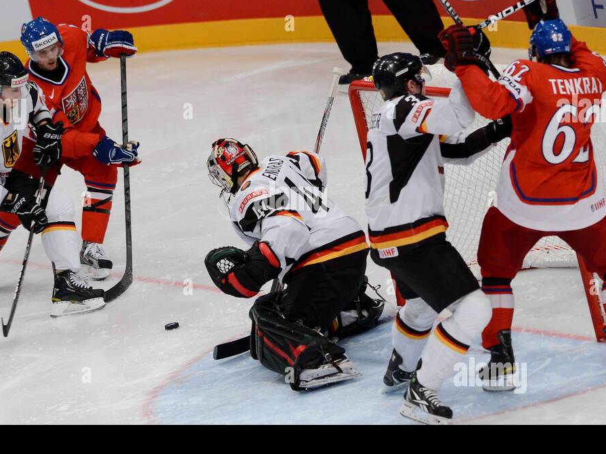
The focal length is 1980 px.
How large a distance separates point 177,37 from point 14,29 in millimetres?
1478

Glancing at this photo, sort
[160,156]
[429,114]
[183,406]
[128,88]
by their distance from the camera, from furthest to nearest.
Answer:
[128,88], [160,156], [183,406], [429,114]

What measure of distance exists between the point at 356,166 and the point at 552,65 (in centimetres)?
574

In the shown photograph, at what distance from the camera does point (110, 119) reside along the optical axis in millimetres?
14704

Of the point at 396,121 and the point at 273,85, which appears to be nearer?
the point at 396,121

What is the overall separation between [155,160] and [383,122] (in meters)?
7.00

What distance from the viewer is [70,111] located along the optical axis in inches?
375

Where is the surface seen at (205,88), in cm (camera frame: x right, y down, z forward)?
(-77, -110, 1572)

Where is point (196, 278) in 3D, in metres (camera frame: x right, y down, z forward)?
(-0.52, 0.25, 9.57)

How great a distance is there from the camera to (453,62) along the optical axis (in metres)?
5.91

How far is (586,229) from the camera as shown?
20.5 ft

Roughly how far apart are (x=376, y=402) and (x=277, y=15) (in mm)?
11277

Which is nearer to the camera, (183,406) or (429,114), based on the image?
(429,114)

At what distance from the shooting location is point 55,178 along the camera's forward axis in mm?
9329

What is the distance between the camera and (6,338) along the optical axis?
341 inches

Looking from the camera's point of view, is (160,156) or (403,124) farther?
(160,156)

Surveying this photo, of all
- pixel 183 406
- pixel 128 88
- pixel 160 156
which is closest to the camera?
pixel 183 406

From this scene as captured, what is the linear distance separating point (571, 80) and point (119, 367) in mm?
2585

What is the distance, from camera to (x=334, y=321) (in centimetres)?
774

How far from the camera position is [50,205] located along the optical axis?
8931mm

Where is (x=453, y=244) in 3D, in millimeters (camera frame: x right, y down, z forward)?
(644, 75, 8457)

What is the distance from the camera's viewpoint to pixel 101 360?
8002 mm
